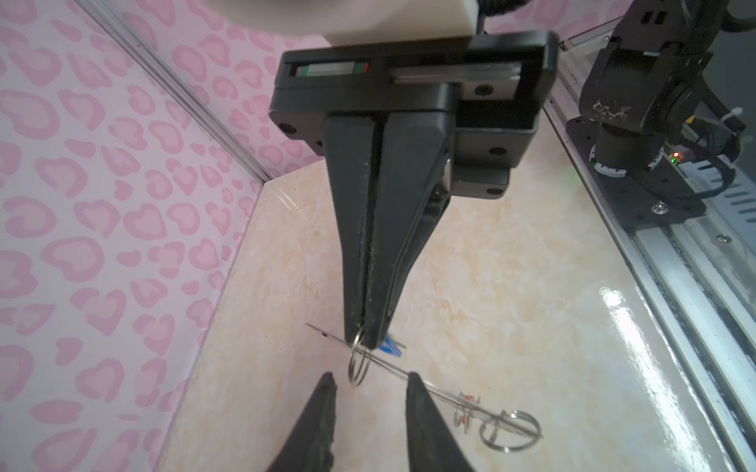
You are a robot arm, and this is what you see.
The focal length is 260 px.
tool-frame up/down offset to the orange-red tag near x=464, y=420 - down 0.214 m
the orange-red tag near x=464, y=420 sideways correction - right 0.109 m
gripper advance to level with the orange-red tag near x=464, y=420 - 0.113 m
